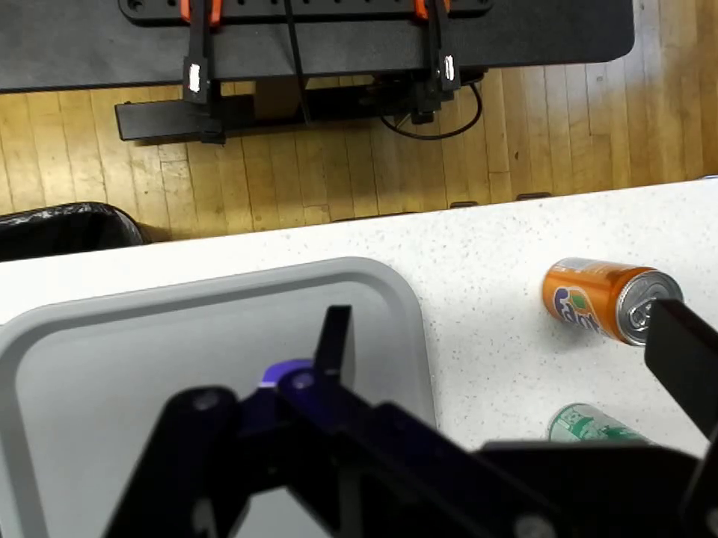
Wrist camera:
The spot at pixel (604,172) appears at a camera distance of 1.4 m.
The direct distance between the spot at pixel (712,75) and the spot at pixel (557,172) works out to 0.5 m.
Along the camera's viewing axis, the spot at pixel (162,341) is 0.4 m out.
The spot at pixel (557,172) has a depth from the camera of 1.4 m.
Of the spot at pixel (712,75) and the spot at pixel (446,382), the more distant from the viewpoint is the spot at pixel (712,75).
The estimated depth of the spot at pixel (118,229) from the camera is 0.8 m.
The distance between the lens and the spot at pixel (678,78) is 1.4 m.
